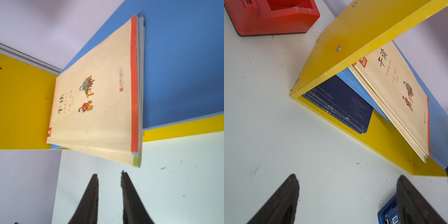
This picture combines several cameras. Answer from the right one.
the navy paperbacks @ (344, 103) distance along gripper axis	0.248 m.
